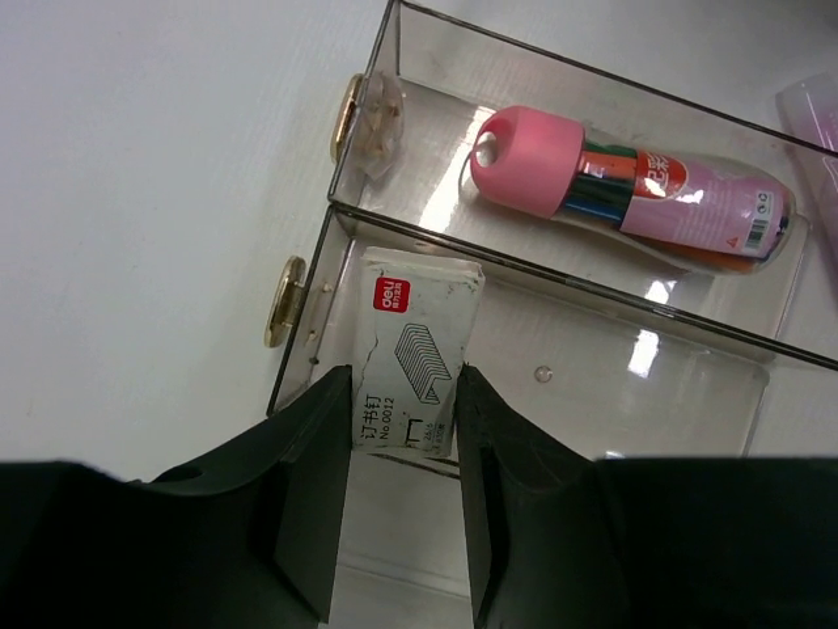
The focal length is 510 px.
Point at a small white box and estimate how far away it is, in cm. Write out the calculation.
Pixel: (417, 308)
Opposite edges: (355, 347), (463, 357)
Span in pixels = sqrt((463 - 355)^2 + (357 - 347)^2) = 108 px
Physical span: about 2.7 cm
Distance = focal length * physical span / span in pixels = 510 * 2.7 / 108 = 12.8 cm
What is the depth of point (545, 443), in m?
0.09
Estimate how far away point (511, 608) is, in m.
0.07
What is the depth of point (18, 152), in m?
0.23
